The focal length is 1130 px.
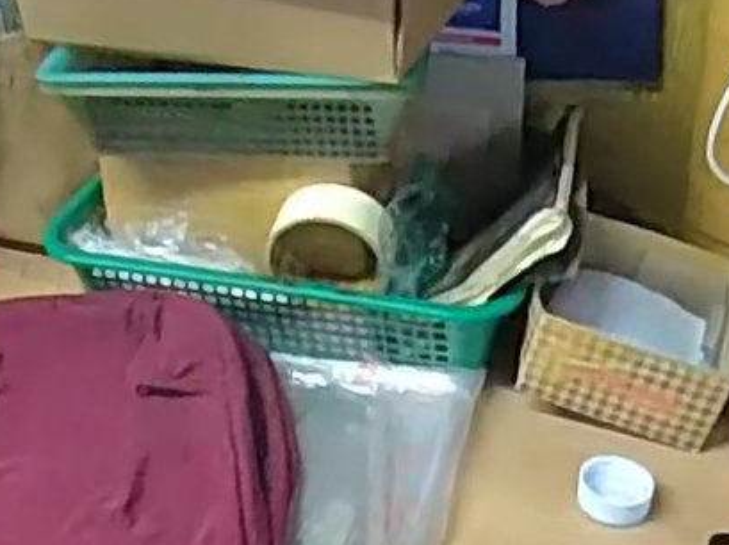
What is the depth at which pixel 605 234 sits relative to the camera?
2.725 ft

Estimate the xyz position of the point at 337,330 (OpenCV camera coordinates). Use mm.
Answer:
(-19, 40, 786)

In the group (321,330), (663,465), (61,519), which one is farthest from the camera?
(321,330)

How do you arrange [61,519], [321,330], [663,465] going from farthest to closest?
1. [321,330]
2. [663,465]
3. [61,519]

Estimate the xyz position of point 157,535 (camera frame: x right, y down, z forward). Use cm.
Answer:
(-11.3, 14.3, 62.4)

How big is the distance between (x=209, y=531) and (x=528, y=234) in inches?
10.27

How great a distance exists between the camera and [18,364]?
758mm

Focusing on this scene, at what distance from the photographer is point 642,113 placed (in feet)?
2.901

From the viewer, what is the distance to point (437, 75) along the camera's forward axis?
2.852 feet

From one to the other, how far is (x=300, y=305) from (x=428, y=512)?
0.181m

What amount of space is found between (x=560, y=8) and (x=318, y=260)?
268mm

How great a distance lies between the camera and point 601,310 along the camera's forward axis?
80.9 centimetres

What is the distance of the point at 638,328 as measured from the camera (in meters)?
0.799

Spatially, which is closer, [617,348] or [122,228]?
[617,348]

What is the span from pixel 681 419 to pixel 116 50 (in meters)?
0.431

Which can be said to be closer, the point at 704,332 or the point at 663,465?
the point at 663,465

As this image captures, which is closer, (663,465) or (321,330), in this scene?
(663,465)

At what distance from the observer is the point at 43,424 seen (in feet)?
2.377

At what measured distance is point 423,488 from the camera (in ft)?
2.241

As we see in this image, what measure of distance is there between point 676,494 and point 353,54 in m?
0.323

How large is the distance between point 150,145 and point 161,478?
23.0 cm

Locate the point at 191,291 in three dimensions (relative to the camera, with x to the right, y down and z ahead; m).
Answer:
(-0.122, 0.013, 0.794)

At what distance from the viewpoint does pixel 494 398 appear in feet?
2.500
